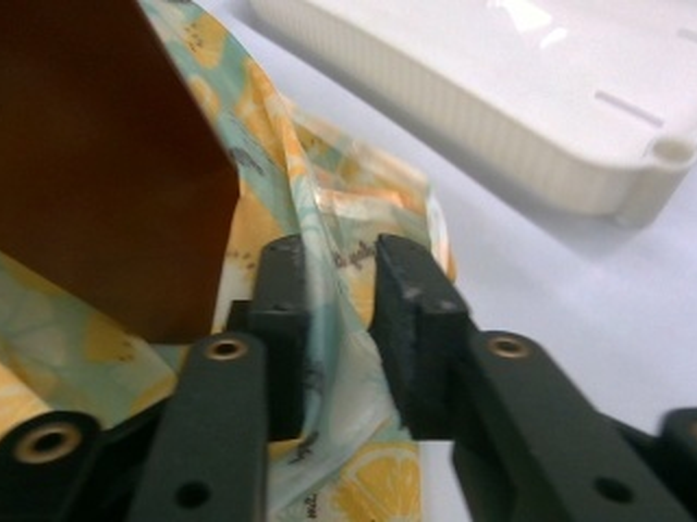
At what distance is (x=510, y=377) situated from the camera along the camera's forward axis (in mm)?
66

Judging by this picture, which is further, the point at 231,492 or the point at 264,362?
the point at 264,362

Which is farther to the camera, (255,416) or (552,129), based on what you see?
(552,129)

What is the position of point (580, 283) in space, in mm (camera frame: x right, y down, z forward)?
(94, 9, 200)

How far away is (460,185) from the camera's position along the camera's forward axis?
236 mm

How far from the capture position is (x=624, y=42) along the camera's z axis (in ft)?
0.88

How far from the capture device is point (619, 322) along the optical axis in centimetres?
18.9

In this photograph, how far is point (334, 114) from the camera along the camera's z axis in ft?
0.92

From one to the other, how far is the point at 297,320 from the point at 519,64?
9.99 inches

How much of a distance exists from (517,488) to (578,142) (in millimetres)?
219

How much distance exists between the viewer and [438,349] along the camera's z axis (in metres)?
0.08

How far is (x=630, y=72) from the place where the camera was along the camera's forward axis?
255mm

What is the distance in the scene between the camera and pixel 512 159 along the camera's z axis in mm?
223

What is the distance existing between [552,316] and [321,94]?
185mm

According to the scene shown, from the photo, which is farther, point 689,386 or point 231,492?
point 689,386

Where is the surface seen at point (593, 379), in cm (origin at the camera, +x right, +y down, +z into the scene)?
(8.9, 4.3, 17.9)

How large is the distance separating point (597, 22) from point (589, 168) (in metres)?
0.14
